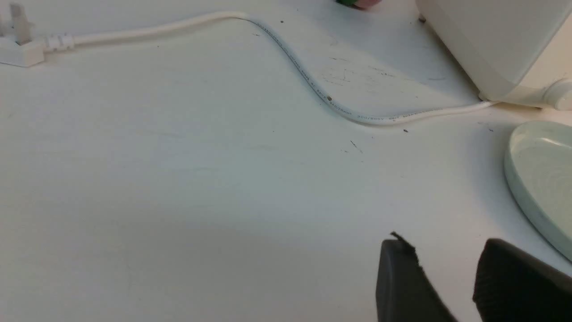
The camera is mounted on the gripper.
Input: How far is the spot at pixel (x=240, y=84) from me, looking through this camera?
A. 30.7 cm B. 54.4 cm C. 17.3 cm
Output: A
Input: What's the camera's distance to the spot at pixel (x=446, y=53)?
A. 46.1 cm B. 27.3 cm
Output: A
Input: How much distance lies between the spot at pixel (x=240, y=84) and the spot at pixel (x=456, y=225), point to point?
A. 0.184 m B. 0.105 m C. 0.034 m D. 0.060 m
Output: A
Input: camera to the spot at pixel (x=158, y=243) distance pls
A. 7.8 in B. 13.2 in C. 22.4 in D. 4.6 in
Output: A
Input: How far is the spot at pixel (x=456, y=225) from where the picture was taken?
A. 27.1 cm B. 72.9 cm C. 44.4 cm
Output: A
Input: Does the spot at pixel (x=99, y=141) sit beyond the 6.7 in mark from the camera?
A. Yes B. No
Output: A
